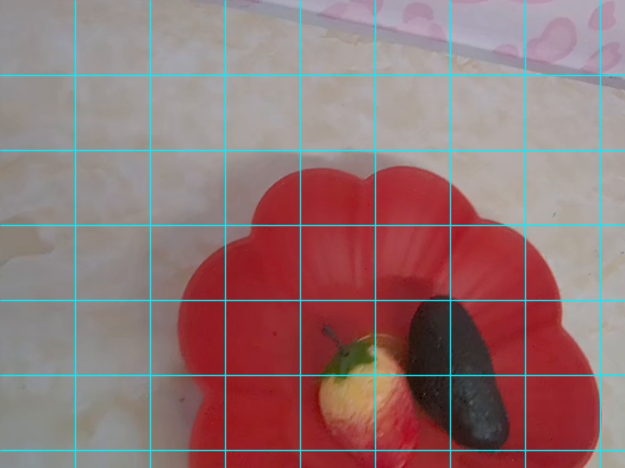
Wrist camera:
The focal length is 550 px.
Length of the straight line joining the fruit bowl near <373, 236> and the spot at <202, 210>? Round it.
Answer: In the real scene, the fruit bowl near <373, 236> and the spot at <202, 210> are separated by 5 inches, point to point.
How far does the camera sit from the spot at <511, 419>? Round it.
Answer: The spot at <511, 419> has a depth from the camera of 14 inches.
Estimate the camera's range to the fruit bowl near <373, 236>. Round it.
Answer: From where the picture was taken, the fruit bowl near <373, 236> is about 15 inches away.
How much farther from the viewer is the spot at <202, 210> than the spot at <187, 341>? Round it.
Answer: The difference in camera distance, the spot at <202, 210> minus the spot at <187, 341>, is 4 inches.
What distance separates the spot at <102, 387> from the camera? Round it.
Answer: Looking through the camera, the spot at <102, 387> is about 13 inches away.
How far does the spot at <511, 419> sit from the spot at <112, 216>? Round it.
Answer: The Euclidean distance from the spot at <112, 216> to the spot at <511, 419> measures 11 inches.
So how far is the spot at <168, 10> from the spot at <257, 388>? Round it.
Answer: The real-world distance between the spot at <168, 10> and the spot at <257, 388> is approximately 12 inches.
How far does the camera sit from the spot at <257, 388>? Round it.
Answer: The depth at the spot at <257, 388> is 13 inches.
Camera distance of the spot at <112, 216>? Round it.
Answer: The camera sees the spot at <112, 216> at a depth of 15 inches.
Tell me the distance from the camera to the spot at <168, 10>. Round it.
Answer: From the viewpoint of this photo, the spot at <168, 10> is 18 inches away.
